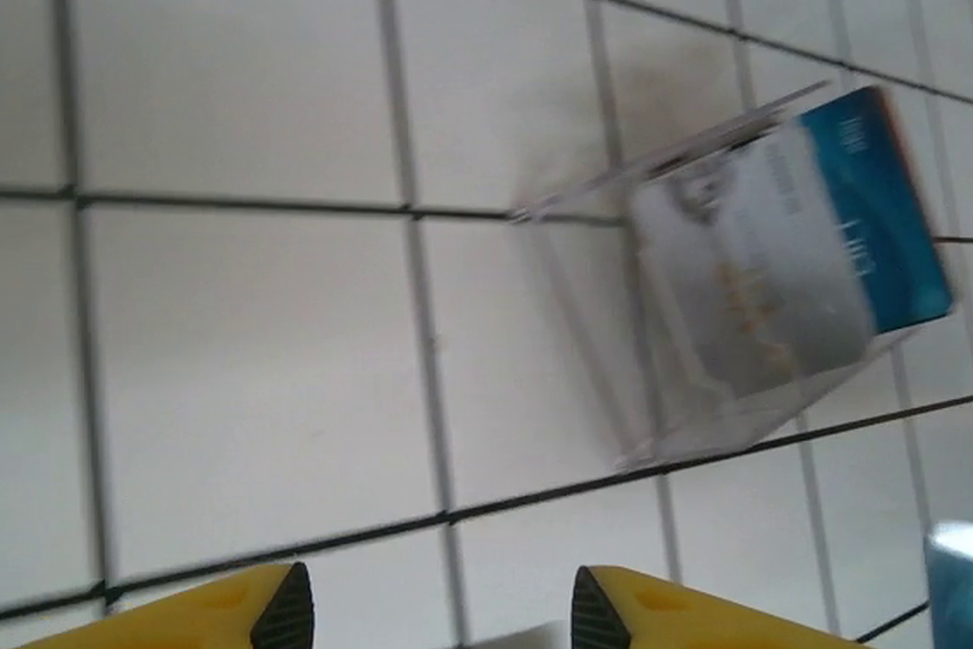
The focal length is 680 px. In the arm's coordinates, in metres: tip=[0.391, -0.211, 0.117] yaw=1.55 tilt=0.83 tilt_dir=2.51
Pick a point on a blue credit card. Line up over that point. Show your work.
Blue credit card: pixel (855, 133)
Going straight down, the gripper lands at: (228, 538)
Gap right in the image ≈ 0.193 m
Gap up in the image ≈ 0.138 m
Image right, in the arm's axes = (cos(yaw), sin(yaw)) = (cos(1.55), sin(1.55)) = (0.021, 1.000)
Image up, in the arm's axes = (-sin(yaw), cos(yaw)) = (-1.000, 0.021)
Move = gap right × image right + gap up × image up = 0.193 × (0.021, 1.000) + 0.138 × (-1.000, 0.021) = (-0.134, 0.196) m
New position = tip + move = (0.391, -0.211) + (-0.134, 0.196) = (0.257, -0.015) m
Distance to move = √((-0.134)² + 0.196²) = 0.237 m
Lined up to begin with (within 0.02 m)? 0.237 ≥ 0.02, so no
